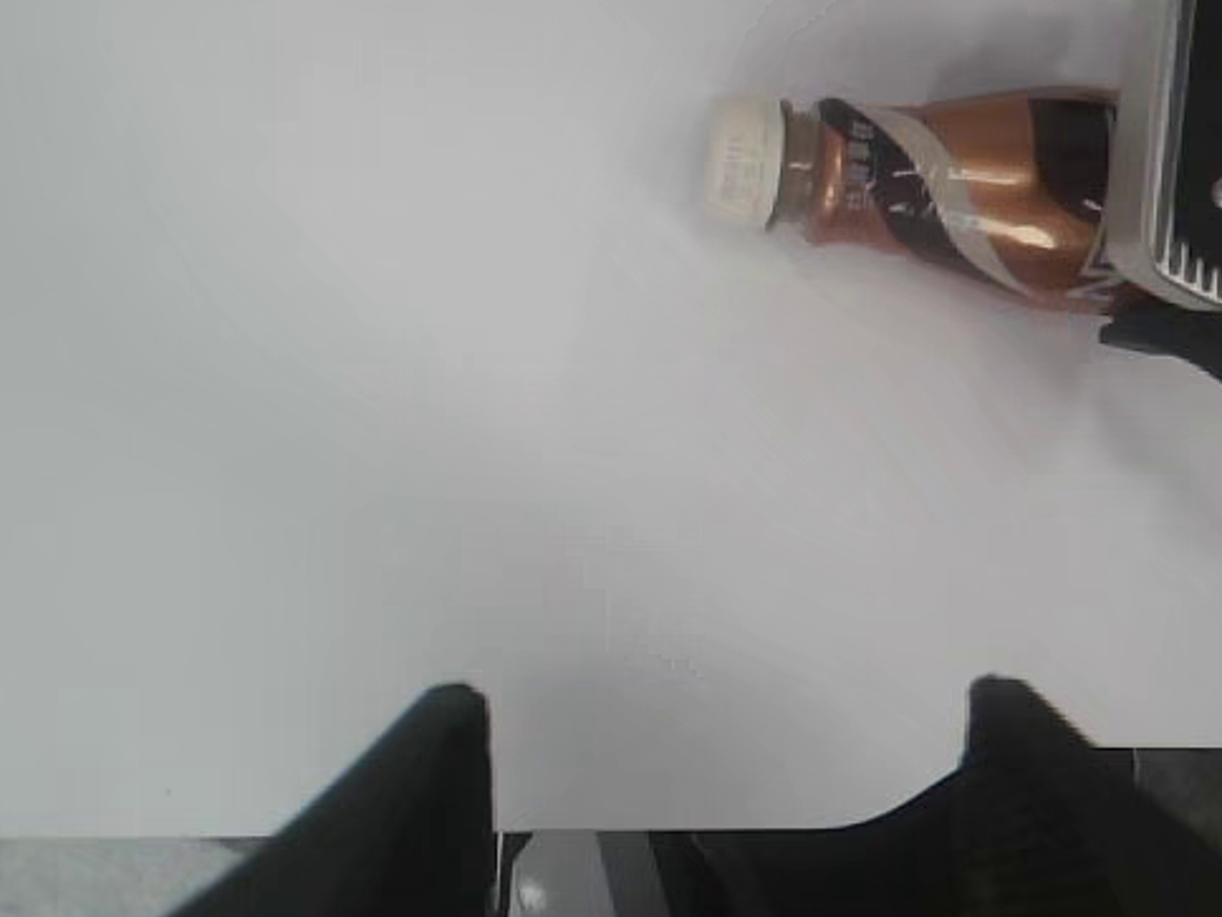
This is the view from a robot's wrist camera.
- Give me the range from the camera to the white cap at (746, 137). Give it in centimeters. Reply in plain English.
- Relative to the camera, the white cap at (746, 137) sits at a depth of 30.8 cm.
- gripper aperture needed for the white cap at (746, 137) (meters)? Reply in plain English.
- To fit around the white cap at (746, 137), the fingers should spread 0.018 m.
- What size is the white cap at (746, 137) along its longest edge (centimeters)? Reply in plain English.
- The estimated length of the white cap at (746, 137) is 3.3 cm.
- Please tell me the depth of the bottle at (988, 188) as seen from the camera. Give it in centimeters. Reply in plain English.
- The distance from the camera to the bottle at (988, 188) is 30.8 cm.
